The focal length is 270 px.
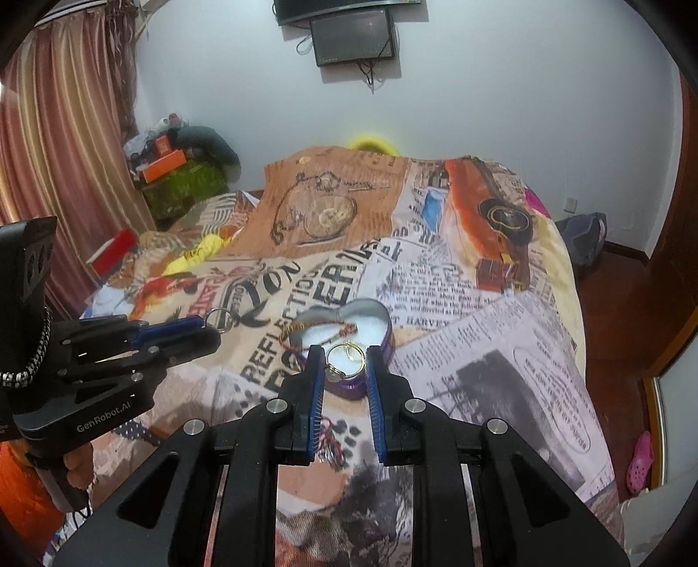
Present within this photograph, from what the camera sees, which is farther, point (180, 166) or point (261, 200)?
point (180, 166)

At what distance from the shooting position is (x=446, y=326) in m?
0.273

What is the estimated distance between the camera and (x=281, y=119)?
131.8 cm

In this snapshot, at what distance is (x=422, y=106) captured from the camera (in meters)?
1.072

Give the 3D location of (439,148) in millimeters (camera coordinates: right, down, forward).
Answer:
(517, -732, 1200)

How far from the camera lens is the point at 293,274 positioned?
41.4cm

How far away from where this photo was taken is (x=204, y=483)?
0.051 meters

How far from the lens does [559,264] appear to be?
0.446 meters

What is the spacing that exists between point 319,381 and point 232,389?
18.6 centimetres

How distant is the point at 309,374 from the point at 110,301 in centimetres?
94.9

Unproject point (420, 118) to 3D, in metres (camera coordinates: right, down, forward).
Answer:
(0.405, -0.859, 1.123)

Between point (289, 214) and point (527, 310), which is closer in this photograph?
point (527, 310)

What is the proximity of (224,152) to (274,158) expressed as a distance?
335 millimetres

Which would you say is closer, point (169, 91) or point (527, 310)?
point (527, 310)

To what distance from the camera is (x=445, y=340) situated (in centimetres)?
26.0

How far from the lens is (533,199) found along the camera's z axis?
55.5 centimetres

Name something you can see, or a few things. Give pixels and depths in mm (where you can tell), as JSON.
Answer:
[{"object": "tin", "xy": [384, 318], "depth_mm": 259}, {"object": "gold-and-red bracelet", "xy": [325, 333]}, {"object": "curtain", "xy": [57, 152]}, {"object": "small charm", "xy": [344, 358], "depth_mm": 238}, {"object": "red-and-blue bracelet", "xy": [330, 441]}, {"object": "screen", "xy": [353, 34]}]

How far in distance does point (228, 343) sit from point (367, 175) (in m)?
0.550
